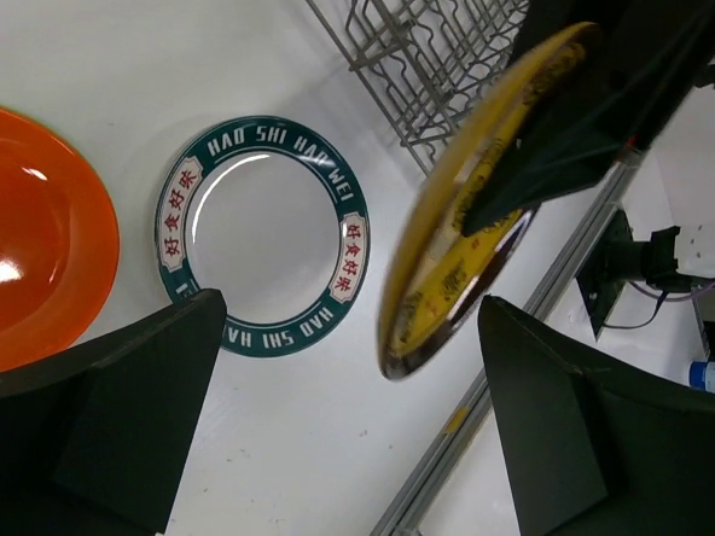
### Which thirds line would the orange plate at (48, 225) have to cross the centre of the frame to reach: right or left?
right

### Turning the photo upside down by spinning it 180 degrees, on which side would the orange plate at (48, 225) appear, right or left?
right

